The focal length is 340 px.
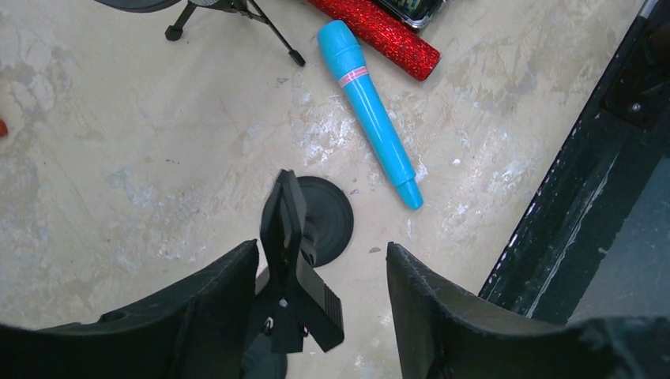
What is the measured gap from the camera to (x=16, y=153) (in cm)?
40.4

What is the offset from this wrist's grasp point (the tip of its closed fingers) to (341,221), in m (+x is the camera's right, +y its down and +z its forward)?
(0.010, 0.010, 0.256)

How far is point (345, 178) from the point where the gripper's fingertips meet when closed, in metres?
0.273

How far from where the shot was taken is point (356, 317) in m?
0.415

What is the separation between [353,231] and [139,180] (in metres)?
0.267

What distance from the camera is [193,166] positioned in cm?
41.1

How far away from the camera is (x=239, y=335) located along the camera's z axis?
0.377 ft

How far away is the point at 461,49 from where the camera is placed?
1.395 feet

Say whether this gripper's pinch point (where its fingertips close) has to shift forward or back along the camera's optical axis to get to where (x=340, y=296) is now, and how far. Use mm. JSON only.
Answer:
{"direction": "forward", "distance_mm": 266}

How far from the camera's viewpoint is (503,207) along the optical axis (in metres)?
0.424

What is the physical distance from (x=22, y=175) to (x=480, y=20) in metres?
0.594

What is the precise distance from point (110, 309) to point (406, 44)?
1.543 ft

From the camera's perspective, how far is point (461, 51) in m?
0.425

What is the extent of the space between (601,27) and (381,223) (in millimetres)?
381

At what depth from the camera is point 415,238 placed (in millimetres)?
419

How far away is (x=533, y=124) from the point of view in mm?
427

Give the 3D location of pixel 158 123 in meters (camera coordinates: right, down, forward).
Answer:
(-0.221, -0.084, 0.410)

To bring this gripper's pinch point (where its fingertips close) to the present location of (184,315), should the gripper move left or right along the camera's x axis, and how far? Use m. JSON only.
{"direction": "left", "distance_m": 0.027}

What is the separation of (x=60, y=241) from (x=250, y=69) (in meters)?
0.308

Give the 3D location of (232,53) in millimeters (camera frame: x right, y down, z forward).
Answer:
(-132, -171, 415)

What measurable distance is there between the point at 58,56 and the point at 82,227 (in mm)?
210

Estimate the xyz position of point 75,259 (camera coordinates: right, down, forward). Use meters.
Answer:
(-0.319, 0.081, 0.404)
